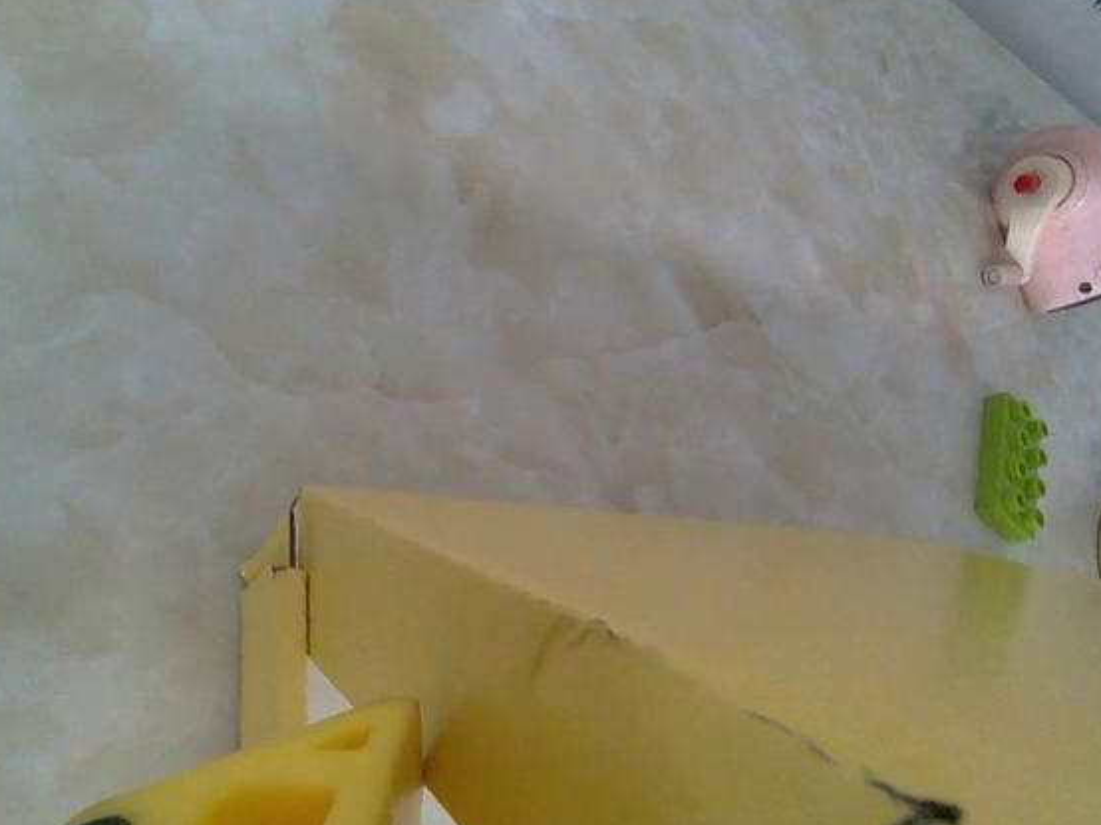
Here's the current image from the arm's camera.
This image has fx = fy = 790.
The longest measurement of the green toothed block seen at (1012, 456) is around 6.6 centimeters.
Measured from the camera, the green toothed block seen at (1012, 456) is 34.7 centimeters away.
